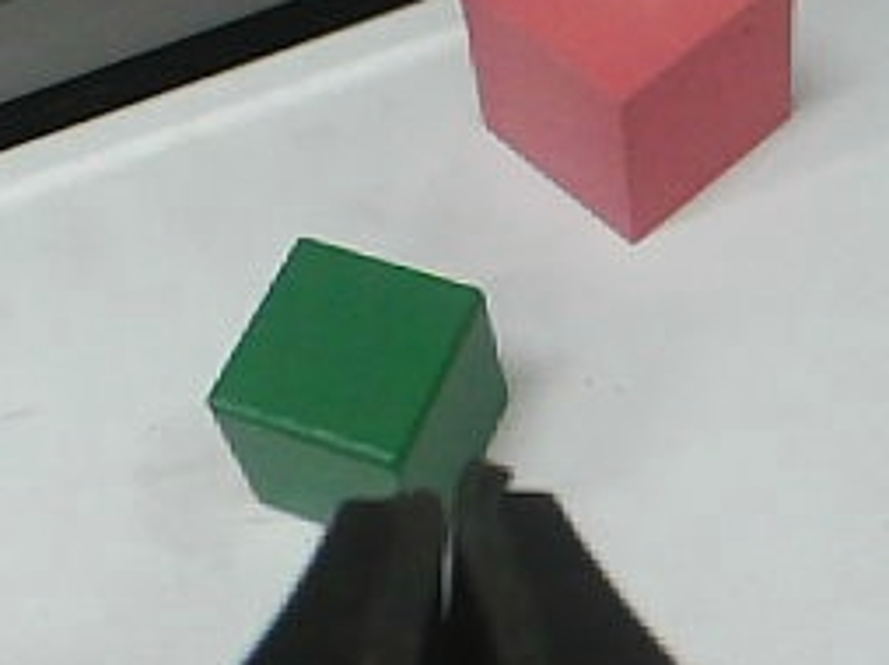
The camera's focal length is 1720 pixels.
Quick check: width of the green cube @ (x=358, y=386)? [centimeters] 6.3 centimeters
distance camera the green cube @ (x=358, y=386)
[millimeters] 375 millimeters
